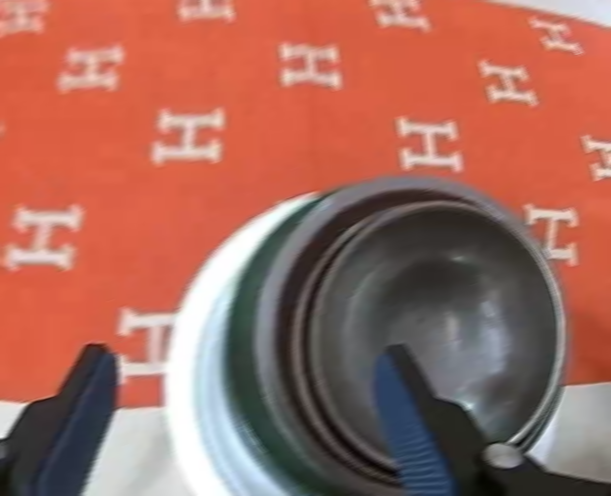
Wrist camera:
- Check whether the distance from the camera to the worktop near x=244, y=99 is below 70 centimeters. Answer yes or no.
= yes
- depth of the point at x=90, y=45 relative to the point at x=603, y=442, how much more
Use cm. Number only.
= 8.4
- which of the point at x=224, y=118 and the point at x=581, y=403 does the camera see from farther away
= point at x=224, y=118
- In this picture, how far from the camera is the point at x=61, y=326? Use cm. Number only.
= 27.3
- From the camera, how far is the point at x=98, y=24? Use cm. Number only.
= 37.8
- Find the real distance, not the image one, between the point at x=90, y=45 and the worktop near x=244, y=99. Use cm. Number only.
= 14.4
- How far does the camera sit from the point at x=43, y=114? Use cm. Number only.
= 33.3
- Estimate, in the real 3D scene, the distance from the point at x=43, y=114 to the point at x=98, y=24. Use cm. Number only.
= 10.6
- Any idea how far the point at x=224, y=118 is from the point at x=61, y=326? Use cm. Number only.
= 18.1
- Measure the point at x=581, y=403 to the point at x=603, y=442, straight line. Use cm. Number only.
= 3.4
